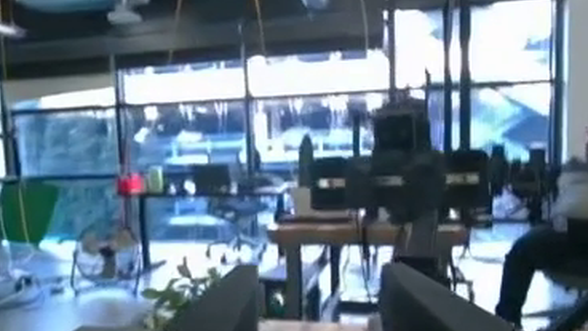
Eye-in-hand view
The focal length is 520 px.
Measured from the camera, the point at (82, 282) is 4.20 meters away.
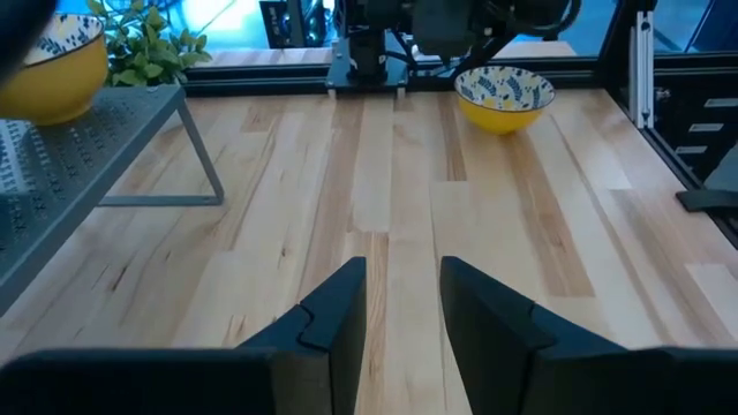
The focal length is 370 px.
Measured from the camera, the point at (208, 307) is 0.32 meters away.
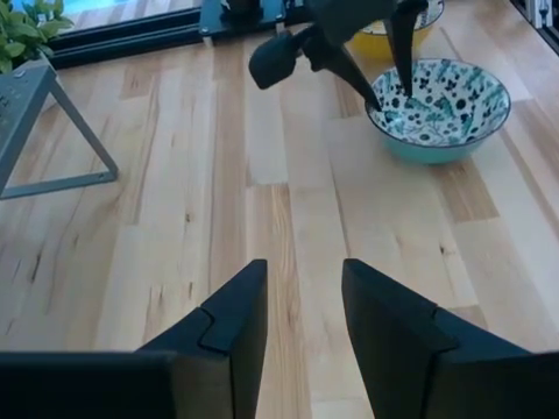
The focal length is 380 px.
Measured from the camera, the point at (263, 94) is 0.47 meters away.
